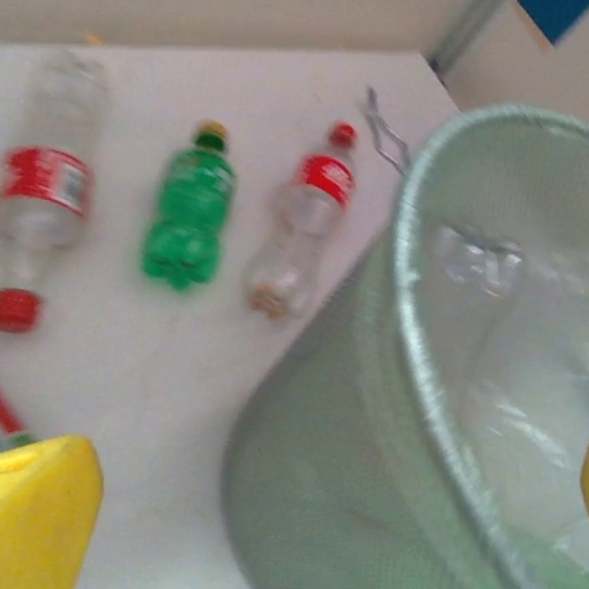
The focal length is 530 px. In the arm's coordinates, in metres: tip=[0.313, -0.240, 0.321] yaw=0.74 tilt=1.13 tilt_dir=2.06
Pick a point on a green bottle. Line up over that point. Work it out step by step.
Green bottle: pixel (189, 211)
Where the gripper would land: (110, 586)
Offset right in the image ≈ -0.005 m (measured in the arm's xy plane; from this camera angle, the point appears right of the landing spot)
Offset up in the image ≈ 0.247 m
Image right, in the arm's axes = (cos(yaw), sin(yaw)) = (cos(0.74), sin(0.74)) = (0.738, 0.674)
Image up, in the arm's axes = (-sin(yaw), cos(yaw)) = (-0.674, 0.738)
Move = offset right · image right + offset up · image up = -0.005 · (0.738, 0.674) + 0.247 · (-0.674, 0.738) = (-0.170, 0.179) m
New position = tip + move = (0.313, -0.240) + (-0.170, 0.179) = (0.143, -0.061) m
Distance to move = √((-0.170)² + 0.179²) = 0.247 m
Lined up before moving (within 0.02 m)? 0.247 ≥ 0.02, so no
